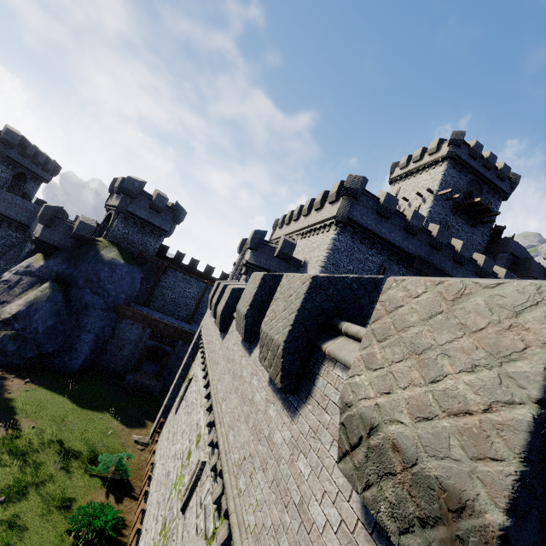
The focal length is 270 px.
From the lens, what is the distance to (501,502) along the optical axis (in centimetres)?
121

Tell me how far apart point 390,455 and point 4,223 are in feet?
150

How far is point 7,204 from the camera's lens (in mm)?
32438

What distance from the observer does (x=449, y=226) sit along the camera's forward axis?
32031 millimetres

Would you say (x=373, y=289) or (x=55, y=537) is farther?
(x=55, y=537)

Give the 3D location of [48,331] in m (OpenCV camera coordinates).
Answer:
(-17.10, 4.45, 20.77)

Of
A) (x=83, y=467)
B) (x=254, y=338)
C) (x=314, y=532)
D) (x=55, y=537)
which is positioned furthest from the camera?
(x=83, y=467)

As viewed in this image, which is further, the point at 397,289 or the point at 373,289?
the point at 373,289

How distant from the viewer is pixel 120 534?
38.2 ft

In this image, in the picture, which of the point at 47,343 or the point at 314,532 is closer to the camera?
the point at 314,532

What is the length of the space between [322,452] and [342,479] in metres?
0.42

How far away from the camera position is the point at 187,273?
3278 cm

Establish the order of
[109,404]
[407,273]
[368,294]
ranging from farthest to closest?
[407,273] > [109,404] > [368,294]

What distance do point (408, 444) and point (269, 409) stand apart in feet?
11.0

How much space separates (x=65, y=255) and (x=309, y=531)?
94.5 ft

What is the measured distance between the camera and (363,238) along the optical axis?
22.5m

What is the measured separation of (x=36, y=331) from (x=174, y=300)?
13.6m

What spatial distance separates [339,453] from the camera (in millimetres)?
2418

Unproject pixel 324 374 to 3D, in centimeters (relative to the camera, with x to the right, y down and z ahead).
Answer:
(70, 138, 369)

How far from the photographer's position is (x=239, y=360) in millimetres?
7449

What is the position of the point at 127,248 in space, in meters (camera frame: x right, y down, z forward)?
(-15.24, -2.55, 28.61)

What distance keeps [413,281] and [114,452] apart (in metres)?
19.8

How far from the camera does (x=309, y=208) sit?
29.1m
